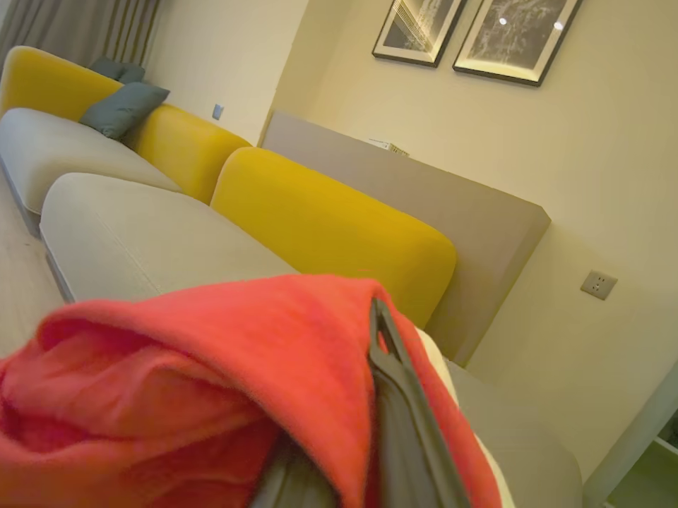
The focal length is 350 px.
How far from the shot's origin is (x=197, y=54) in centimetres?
251.2

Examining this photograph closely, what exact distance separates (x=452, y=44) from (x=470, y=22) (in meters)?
0.115

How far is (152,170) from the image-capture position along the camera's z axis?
1.683 meters

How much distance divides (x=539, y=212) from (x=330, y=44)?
5.523 feet

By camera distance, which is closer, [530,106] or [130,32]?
[530,106]

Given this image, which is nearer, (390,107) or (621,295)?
(621,295)

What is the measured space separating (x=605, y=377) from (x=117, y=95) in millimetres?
2858

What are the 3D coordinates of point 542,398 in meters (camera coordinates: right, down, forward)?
(0.753, 0.536, 1.251)

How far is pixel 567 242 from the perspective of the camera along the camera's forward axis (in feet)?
4.188

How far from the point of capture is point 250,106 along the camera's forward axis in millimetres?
2096

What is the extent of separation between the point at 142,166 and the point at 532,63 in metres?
1.790

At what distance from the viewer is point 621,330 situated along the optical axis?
114.1 cm

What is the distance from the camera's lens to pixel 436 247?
1.052 m

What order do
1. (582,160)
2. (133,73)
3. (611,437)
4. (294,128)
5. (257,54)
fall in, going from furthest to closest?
(133,73) > (257,54) > (294,128) > (582,160) > (611,437)

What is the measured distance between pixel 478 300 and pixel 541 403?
0.512 metres

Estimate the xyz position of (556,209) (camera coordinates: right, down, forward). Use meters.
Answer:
(0.845, -0.174, 1.318)

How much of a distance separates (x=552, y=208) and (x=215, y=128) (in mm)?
1606

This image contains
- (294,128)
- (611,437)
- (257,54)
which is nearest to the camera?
(611,437)

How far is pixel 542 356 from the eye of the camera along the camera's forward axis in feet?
4.161

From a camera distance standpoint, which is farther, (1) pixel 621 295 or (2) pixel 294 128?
(2) pixel 294 128

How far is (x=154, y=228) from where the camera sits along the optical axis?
1011mm

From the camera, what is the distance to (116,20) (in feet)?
9.086

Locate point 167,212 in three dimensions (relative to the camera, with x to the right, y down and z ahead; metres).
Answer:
(-0.559, -0.134, 1.164)
